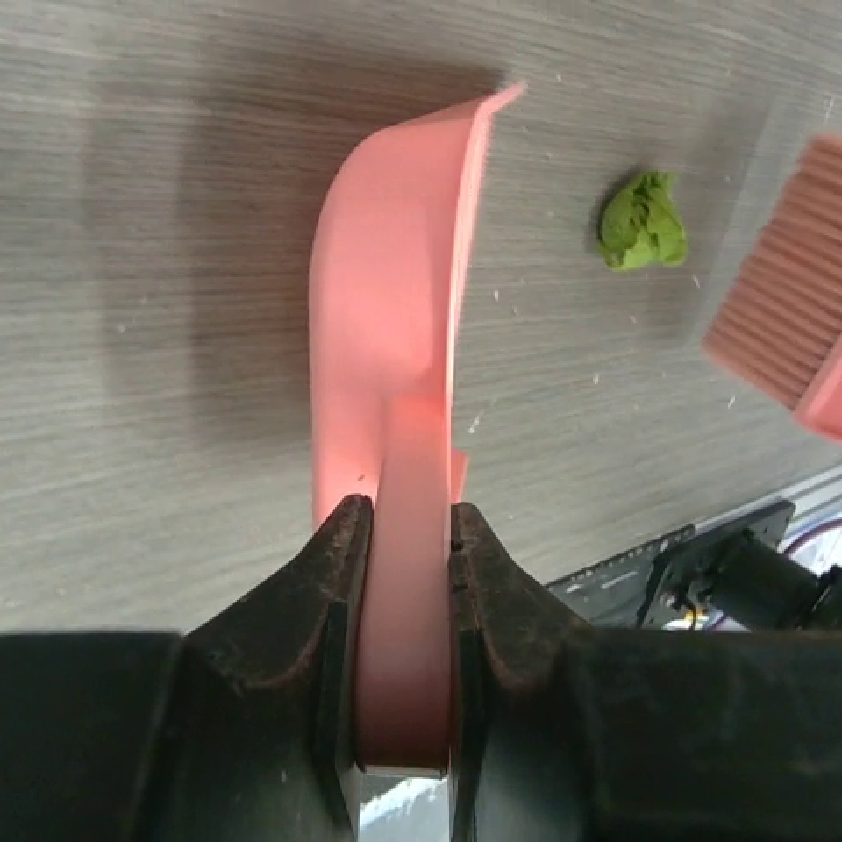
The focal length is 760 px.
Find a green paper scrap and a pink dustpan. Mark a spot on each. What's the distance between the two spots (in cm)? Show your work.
Green paper scrap: pixel (641, 235), depth ≈ 30.1 cm
Pink dustpan: pixel (392, 244), depth ≈ 15.4 cm
Gap in the image plane ≈ 10.2 cm
Depth gap = 30.1 - 15.4 = 14.7 cm
Total distance = sqrt(gap in the image plane^2 + depth gap^2) = sqrt(10.2^2 + 14.7^2) = 17.9 cm
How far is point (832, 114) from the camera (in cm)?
38.8
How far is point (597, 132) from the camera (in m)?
0.284
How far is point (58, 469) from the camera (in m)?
0.209
